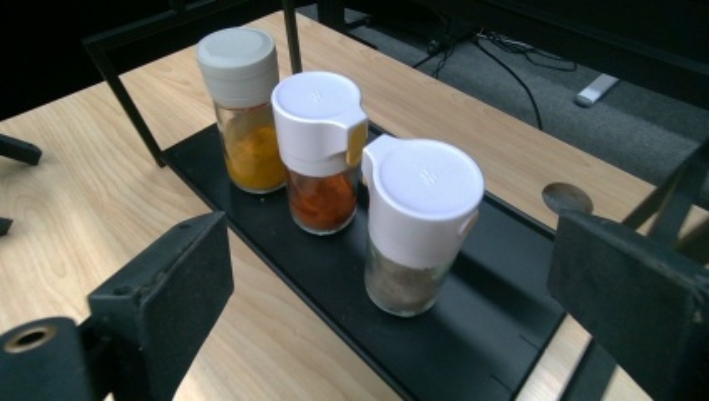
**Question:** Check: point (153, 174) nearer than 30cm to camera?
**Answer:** no

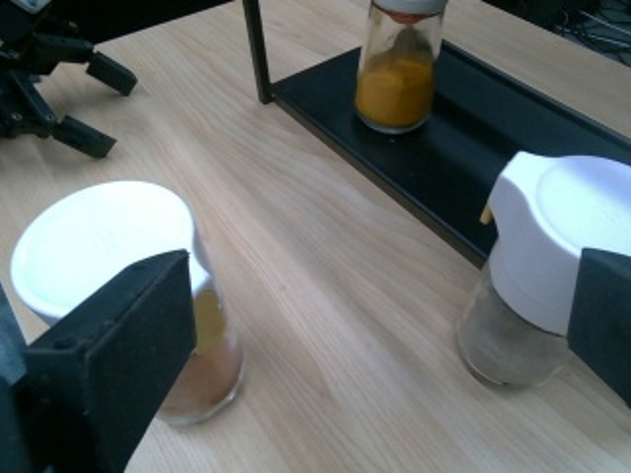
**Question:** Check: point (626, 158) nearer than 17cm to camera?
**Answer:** no

